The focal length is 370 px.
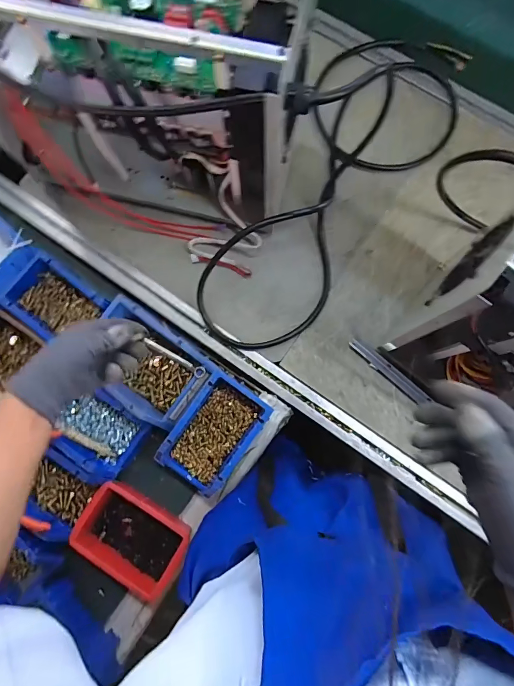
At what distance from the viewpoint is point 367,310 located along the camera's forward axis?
0.629m

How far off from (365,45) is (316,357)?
0.630 meters

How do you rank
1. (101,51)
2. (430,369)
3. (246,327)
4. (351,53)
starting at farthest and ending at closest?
(351,53) → (246,327) → (430,369) → (101,51)

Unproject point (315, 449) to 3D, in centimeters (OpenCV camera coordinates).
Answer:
(13.5, 24.5, 84.4)

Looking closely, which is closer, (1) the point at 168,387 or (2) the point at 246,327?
(1) the point at 168,387

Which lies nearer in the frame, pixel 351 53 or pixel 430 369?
pixel 430 369

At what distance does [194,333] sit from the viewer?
63.5cm

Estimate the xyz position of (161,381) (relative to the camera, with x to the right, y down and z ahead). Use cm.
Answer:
(-14.9, 6.0, 57.5)

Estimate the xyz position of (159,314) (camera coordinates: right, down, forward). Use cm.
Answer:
(-17.0, -5.0, 64.0)

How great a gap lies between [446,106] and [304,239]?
38.7cm

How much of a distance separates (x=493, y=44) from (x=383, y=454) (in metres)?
0.828

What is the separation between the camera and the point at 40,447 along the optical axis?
0.366 meters

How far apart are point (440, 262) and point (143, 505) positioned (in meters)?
0.610

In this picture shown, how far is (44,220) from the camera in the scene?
2.223ft

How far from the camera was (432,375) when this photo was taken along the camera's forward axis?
1.894 feet

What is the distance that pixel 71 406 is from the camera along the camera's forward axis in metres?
0.556

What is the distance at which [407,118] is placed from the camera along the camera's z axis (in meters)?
0.706

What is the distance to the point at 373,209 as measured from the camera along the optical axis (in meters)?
0.666

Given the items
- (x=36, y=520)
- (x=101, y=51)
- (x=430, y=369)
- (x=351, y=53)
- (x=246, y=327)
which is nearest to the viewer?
(x=101, y=51)

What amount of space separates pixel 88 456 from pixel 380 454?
1.476 feet

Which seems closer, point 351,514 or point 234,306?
point 351,514

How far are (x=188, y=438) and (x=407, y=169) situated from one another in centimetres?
60.3

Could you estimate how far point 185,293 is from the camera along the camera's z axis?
65.0 centimetres
